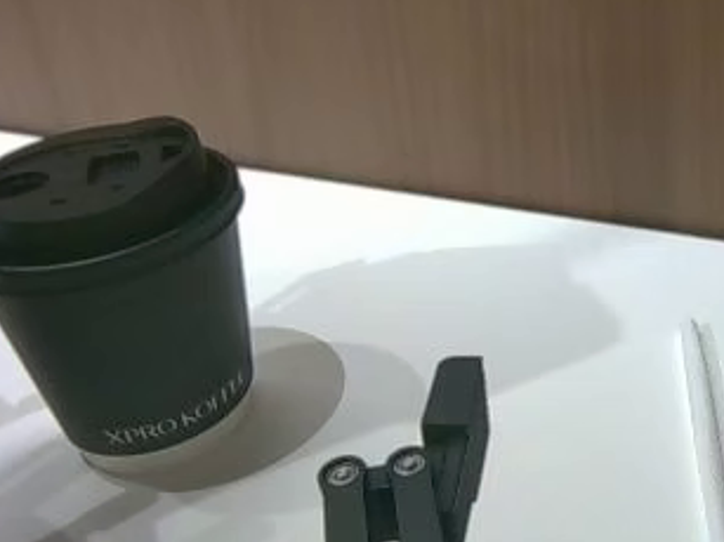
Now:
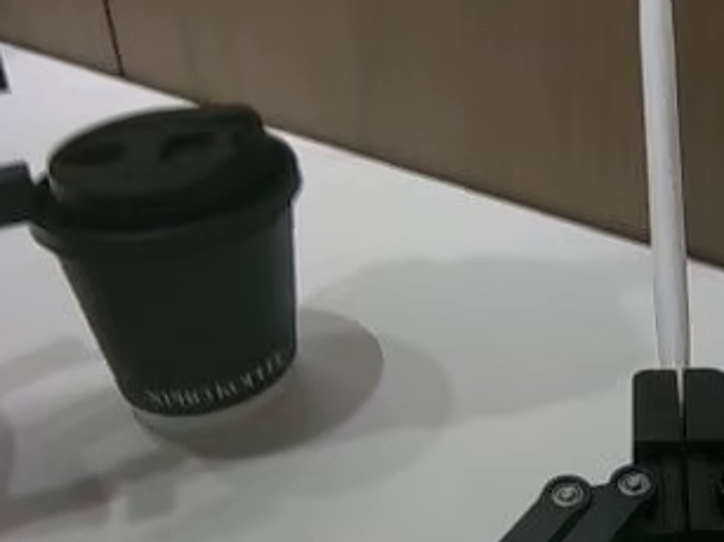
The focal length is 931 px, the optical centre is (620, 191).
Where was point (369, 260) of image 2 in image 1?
[304, 271]
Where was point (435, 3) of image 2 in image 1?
[327, 4]
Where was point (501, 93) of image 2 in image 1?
[407, 88]
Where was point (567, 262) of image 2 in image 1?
[509, 244]
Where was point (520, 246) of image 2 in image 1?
[458, 235]
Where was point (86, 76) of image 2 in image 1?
out of view
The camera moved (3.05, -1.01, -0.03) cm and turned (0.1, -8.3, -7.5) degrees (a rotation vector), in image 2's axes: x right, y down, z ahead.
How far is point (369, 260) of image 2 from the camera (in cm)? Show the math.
In image 1: (304, 271)
Lens distortion: small
Without the rotation = (304, 271) rotated by (-0.1, 8.3, 7.5) degrees = (441, 238)
Disparity in x = 441 - 369 = 72 px
Pixels from centre = 441 - 620 = -179 px
Depth = (focal length * move right - pixels from centre * move ahead) / disparity = (931 * 3.05 - (-179) * (-0.03)) / 72 = (2839.55 - 5.37) / 72 = 2834.18 / 72 = 39.4 cm
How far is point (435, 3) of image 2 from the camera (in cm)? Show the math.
In image 1: (327, 4)
Lens distortion: small
Without the rotation = (327, 4) rotated by (-0.1, 8.3, 7.5) degrees = (495, -15)
Disparity in x = 495 - 435 = 60 px
Pixels from centre = 495 - 620 = -125 px
Depth = (focal length * move right - pixels from centre * move ahead) / disparity = (931 * 3.05 - (-125) * (-0.03)) / 60 = (2839.55 - 3.75) / 60 = 2835.8 / 60 = 47.3 cm
